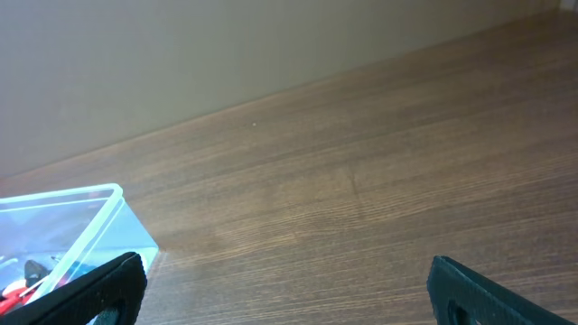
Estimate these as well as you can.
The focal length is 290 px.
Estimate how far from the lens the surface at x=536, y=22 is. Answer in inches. 21.2
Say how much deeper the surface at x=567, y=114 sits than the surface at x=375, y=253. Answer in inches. 2.7
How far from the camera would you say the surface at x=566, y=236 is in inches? 9.2
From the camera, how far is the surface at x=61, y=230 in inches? 14.7
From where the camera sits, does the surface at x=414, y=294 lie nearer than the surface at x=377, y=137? yes
